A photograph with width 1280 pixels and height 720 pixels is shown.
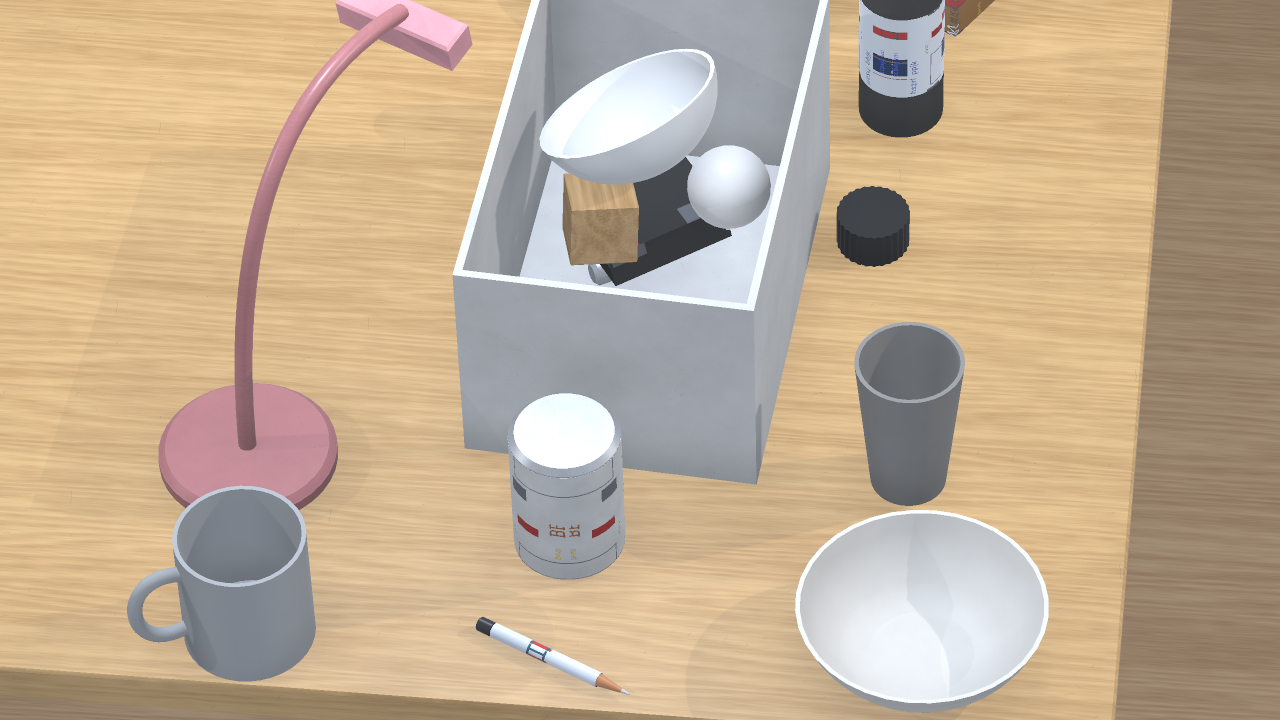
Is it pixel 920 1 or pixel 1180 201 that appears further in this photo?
pixel 1180 201

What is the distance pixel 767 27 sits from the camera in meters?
4.086

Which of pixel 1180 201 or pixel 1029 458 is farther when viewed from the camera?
pixel 1180 201

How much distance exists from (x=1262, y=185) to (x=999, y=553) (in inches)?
61.47

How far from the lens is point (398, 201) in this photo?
4174mm

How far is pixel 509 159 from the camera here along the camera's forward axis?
4021mm

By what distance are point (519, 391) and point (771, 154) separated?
0.322 m

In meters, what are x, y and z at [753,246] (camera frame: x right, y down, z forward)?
(0.079, -0.079, 4.132)

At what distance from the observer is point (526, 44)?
4.035 m

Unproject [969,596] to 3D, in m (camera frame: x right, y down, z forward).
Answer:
(0.216, 0.155, 3.899)

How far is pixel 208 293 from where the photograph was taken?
411.9 centimetres

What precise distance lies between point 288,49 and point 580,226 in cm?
36.7

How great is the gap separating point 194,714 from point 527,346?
3.783 feet

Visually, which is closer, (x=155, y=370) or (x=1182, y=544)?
(x=155, y=370)

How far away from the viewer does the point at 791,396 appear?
4039 millimetres

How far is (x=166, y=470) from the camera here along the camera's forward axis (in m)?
3.987

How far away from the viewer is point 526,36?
4040 mm
